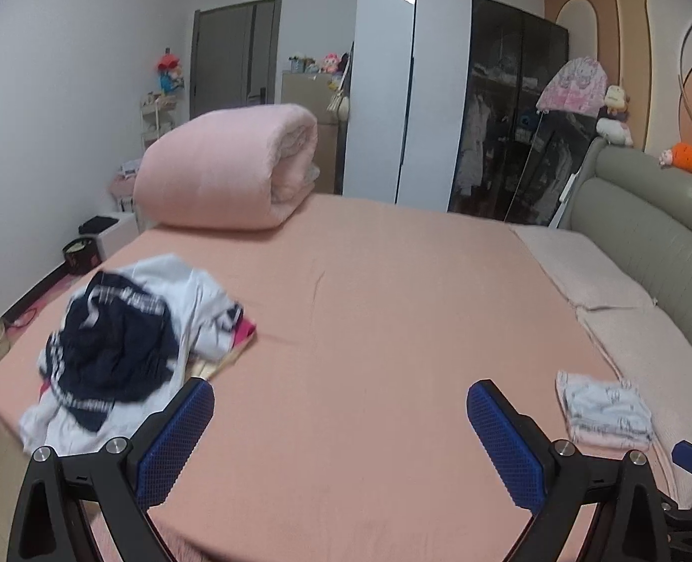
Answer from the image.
Q: As seen in the photo, which lies farther from the camera: the rolled pink duvet at pixel (228, 174) or pixel (351, 469)?
a) the rolled pink duvet at pixel (228, 174) b) pixel (351, 469)
A: a
Q: Can you tell if the pink bed at pixel (368, 329) is more than 95 centimetres away from the camera?
a) No b) Yes
A: a
Q: What's the straight distance from the pink bed at pixel (368, 329) over to the rolled pink duvet at pixel (228, 174)?
a) 268.3 centimetres b) 58.7 centimetres c) 161.7 centimetres d) 97.4 centimetres
A: b
